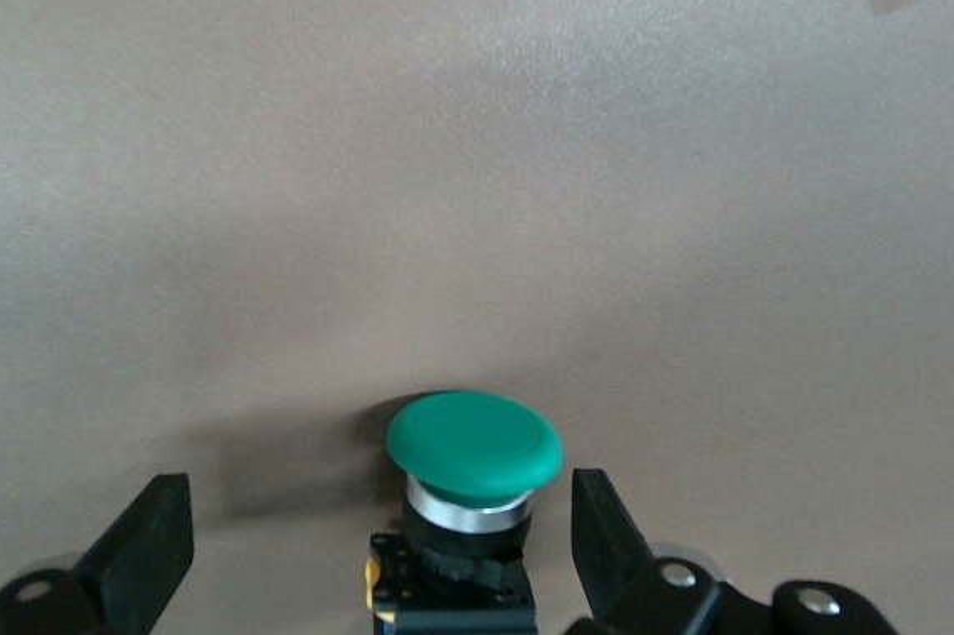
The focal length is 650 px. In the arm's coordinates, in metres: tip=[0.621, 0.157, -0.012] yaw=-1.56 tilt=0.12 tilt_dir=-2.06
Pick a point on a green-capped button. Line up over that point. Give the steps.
Green-capped button: pixel (481, 450)
Spot straight below the gripper: (385, 486)
Gap right in the image ≈ 0.019 m
Gap up in the image ≈ 0.020 m
Image right, in the arm's axes = (cos(yaw), sin(yaw)) = (cos(-1.56), sin(-1.56)) = (0.011, -1.000)
Image up, in the arm's axes = (-sin(yaw), cos(yaw)) = (1.000, 0.011)
Move = gap right × image right + gap up × image up = 0.019 × (0.011, -1.000) + 0.020 × (1.000, 0.011) = (0.020, -0.019) m
New position = tip + move = (0.621, 0.157) + (0.020, -0.019) = (0.641, 0.138) m
Length of the move = √(0.020² + (-0.019)²) = 0.028 m
Already lined up (within 0.02 m)? 0.028 ≥ 0.02, so no
